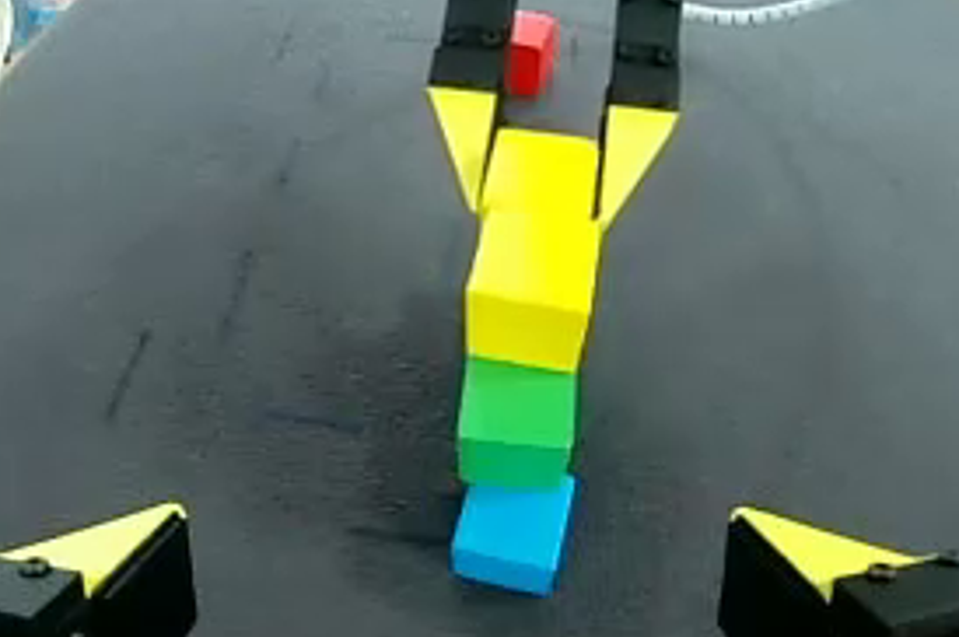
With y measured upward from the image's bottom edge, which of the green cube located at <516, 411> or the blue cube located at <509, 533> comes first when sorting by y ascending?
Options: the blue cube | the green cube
the blue cube
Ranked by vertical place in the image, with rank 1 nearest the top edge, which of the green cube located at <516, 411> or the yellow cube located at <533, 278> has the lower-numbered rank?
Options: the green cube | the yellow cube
the yellow cube
